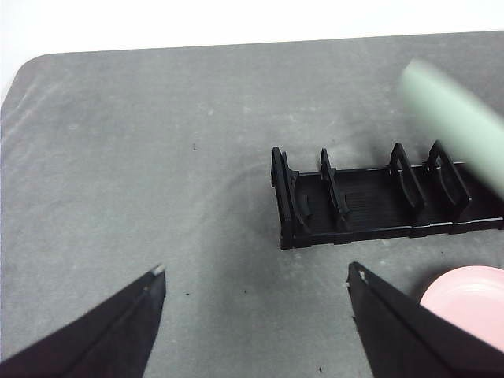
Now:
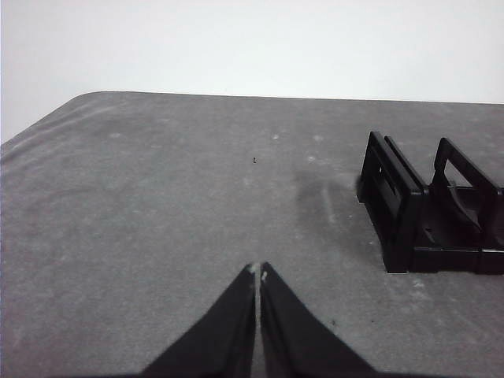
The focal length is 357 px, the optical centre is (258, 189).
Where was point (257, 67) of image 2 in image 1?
[187, 19]
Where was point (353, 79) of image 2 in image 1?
[281, 23]
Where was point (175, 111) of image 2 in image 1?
[118, 82]
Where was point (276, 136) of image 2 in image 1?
[211, 111]
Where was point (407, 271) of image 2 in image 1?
[293, 247]
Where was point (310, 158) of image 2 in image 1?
[239, 139]
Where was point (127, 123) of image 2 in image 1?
[79, 107]
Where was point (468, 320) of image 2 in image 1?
[320, 279]
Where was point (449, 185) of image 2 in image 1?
[328, 178]
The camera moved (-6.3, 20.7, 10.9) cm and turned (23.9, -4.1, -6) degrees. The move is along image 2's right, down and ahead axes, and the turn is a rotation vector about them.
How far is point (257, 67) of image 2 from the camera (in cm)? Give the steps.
Match in image 1: (187, 19)
Lens distortion: small
Corrected for the turn = (187, 19) rotated by (-23.9, 4.1, 6) degrees = (228, 176)
Shift in y = 176 - 67 = 109 px
Pixels from centre = 176 - 189 = -13 px
Depth = (focal length * move down - pixels from centre * move ahead) / shift = (357 * 20.7 - (-13) * 10.9) / 109 = (7389.9 - (-141.7)) / 109 = 7531.6 / 109 = 69.1 cm
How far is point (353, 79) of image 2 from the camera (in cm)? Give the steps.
Match in image 1: (281, 23)
Lens distortion: small
Corrected for the turn = (281, 23) rotated by (-23.9, 4.1, 6) degrees = (312, 186)
Shift in y = 186 - 79 = 107 px
Pixels from centre = 186 - 189 = -3 px
Depth = (focal length * move down - pixels from centre * move ahead) / shift = (357 * 20.7 - (-3) * 10.9) / 107 = (7389.9 - (-32.7)) / 107 = 7422.6 / 107 = 69.4 cm
